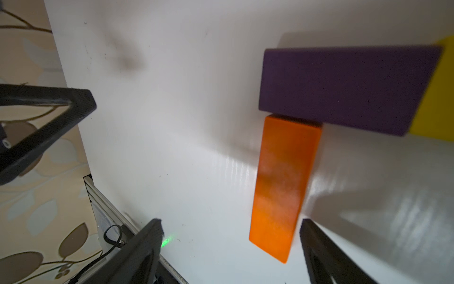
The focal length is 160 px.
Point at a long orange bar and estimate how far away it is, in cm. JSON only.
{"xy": [290, 138], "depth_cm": 8.0}
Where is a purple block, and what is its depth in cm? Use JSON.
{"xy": [353, 87], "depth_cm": 6.1}
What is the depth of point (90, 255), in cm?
51.7
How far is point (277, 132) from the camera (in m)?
0.08
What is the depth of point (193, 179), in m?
0.15
